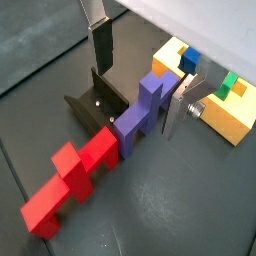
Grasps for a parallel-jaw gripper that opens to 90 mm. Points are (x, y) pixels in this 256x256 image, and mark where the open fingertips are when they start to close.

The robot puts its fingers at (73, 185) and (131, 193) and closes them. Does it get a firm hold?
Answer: No

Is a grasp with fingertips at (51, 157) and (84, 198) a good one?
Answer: Yes

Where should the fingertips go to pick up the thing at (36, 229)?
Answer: [[46, 172], [97, 174]]

